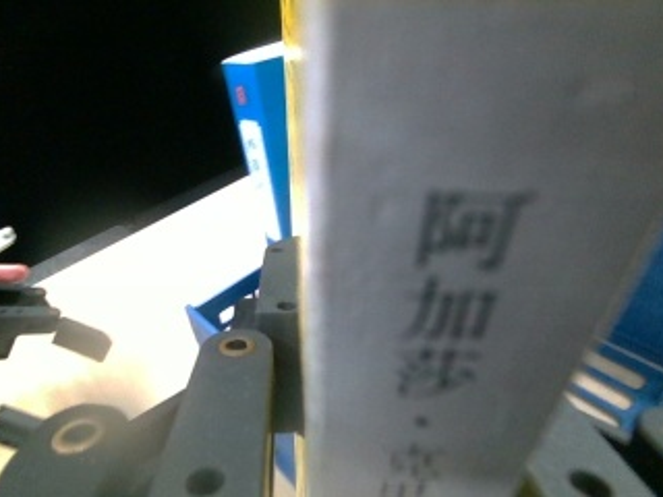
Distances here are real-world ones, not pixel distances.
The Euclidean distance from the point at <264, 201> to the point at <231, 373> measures 24.2 cm.
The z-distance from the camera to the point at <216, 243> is 52.8 cm.
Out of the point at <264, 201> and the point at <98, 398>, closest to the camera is the point at <264, 201>.
